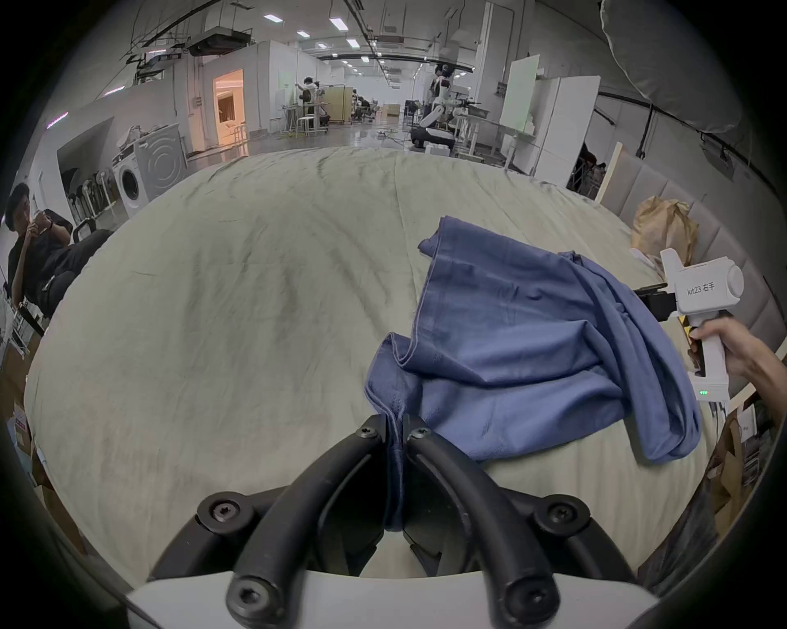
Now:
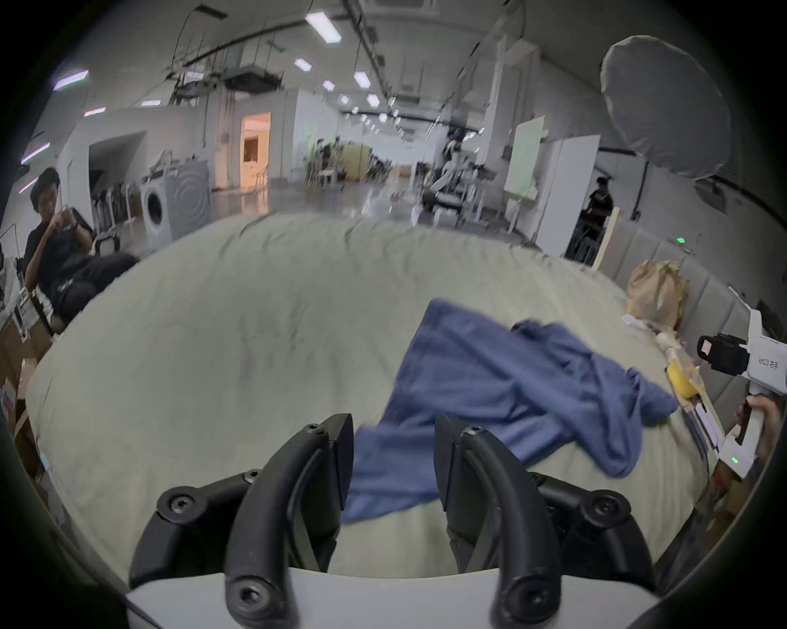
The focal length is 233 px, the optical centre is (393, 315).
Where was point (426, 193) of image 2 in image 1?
[415, 129]
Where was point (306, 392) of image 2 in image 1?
[252, 320]
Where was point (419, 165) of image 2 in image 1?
[408, 103]
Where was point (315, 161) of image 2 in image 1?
[295, 109]
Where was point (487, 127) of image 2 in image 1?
[479, 65]
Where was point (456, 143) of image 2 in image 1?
[445, 78]
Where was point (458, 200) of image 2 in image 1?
[451, 136]
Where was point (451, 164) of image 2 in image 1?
[441, 99]
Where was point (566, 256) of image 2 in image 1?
[566, 188]
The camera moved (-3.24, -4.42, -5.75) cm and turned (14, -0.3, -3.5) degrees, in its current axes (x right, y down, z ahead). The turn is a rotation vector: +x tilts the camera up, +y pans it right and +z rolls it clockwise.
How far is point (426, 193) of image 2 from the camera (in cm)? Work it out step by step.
In image 1: (415, 129)
Lens distortion: too large to triangulate
Depth by eye ~ 362.1 cm
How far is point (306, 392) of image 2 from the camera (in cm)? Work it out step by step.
In image 1: (252, 320)
Lens distortion: too large to triangulate
Depth by eye ~ 24.5 cm
